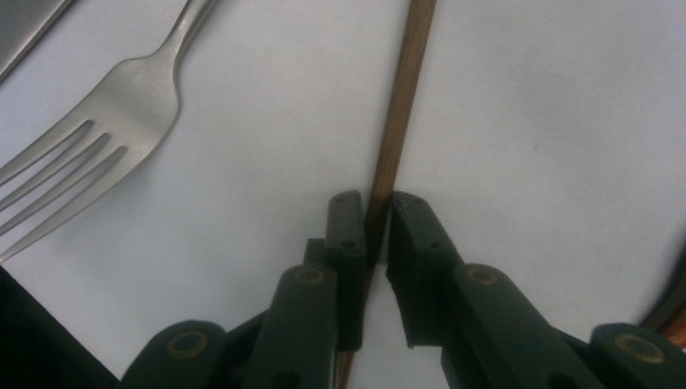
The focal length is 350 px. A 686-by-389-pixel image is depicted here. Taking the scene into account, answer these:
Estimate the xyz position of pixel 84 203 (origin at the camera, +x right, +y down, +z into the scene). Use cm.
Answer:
(-7.4, 0.2, 10.1)

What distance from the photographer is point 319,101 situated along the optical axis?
10.3 centimetres

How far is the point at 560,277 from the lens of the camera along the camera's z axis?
0.112m

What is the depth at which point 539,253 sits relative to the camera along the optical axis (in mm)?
111

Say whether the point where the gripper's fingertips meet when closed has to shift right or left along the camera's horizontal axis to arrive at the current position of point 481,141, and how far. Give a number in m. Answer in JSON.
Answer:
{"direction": "right", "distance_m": 0.033}

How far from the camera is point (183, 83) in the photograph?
0.334ft

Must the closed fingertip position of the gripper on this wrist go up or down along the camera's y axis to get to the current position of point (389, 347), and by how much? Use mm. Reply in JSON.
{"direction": "down", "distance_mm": 44}

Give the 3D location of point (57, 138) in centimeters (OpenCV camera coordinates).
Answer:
(-8.2, -1.6, 10.0)

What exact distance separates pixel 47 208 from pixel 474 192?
13.1 centimetres

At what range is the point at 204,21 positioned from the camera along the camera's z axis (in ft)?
0.323

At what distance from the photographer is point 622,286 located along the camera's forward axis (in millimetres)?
113

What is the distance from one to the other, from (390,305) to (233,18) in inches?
3.88

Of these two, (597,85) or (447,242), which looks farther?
(597,85)

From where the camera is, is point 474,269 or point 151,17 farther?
point 151,17

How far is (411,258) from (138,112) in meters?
0.087

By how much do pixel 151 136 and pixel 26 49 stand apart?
4.2 cm

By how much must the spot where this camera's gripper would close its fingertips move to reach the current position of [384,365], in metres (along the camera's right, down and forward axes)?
(0.005, 0.051, 0.006)

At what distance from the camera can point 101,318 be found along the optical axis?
0.380 ft

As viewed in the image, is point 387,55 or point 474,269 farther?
point 387,55

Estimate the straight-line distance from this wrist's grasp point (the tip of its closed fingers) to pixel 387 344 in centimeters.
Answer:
4.4

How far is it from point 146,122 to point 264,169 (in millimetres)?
36

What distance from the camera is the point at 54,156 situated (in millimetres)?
103

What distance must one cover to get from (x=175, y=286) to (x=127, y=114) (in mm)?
55

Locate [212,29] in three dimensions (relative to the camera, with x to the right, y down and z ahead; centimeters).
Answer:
(-3.7, -4.7, 9.9)

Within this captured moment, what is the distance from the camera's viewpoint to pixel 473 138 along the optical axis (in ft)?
0.343
